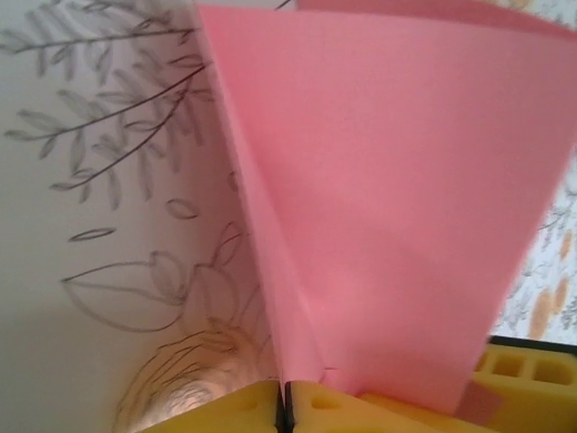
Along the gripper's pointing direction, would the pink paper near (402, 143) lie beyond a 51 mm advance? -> no
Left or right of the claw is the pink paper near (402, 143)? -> Relative to my fingers, the pink paper near (402, 143) is on my right.
